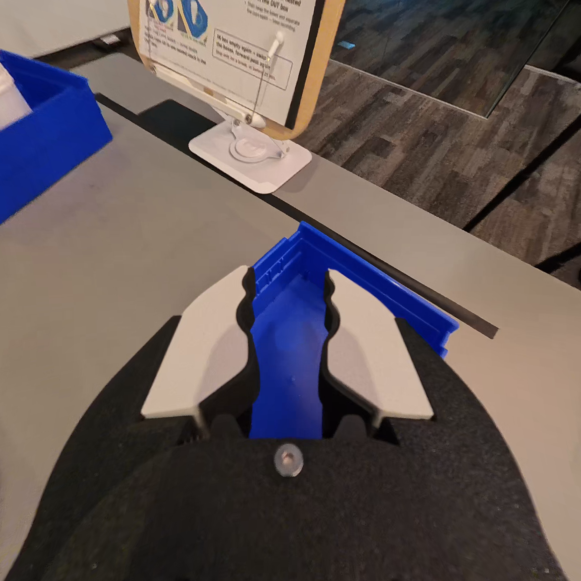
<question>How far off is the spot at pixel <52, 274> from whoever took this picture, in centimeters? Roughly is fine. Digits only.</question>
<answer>37</answer>
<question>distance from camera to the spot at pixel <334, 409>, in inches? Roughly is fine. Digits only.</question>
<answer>3</answer>
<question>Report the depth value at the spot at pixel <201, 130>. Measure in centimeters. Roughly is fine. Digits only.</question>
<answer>54</answer>
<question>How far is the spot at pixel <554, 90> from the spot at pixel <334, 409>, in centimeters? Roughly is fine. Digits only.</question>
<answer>381</answer>
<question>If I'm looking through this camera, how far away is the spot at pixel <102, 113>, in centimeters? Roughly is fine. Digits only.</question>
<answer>55</answer>
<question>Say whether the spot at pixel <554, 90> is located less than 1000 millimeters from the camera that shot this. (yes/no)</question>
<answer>no</answer>
